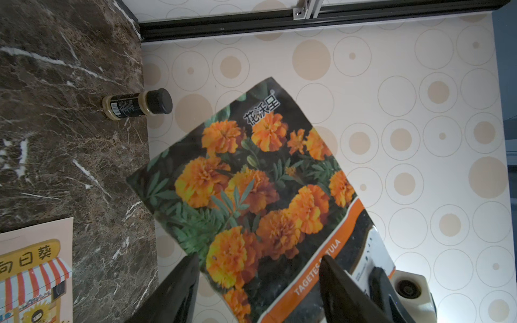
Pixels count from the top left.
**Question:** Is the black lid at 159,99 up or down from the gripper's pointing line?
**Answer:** It's up.

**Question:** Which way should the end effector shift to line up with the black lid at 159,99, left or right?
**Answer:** Looks like left.

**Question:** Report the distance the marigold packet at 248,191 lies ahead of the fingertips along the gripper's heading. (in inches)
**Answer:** 1.4 in ahead.

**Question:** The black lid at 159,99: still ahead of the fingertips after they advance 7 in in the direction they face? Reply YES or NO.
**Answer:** YES.

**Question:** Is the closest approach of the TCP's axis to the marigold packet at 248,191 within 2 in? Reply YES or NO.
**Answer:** YES.

